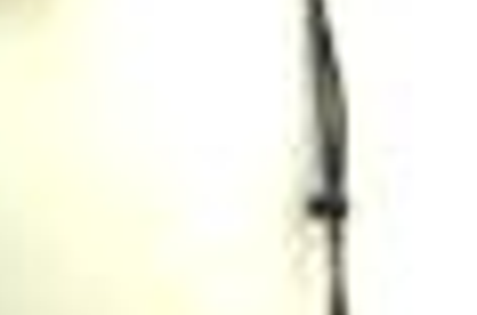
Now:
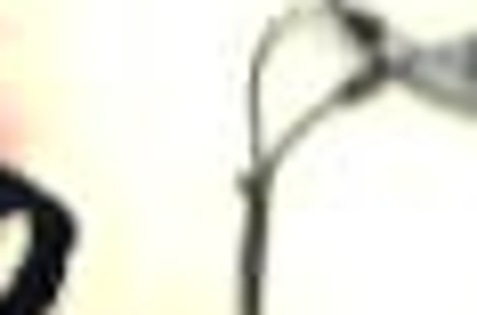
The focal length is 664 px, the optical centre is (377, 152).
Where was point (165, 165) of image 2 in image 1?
out of view
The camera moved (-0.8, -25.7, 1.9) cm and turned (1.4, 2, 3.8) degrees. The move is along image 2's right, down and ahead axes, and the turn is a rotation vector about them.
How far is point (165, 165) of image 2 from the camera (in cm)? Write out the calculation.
Match in image 1: out of view, so can't triangulate
Depth by eye ≈ 29.5 cm
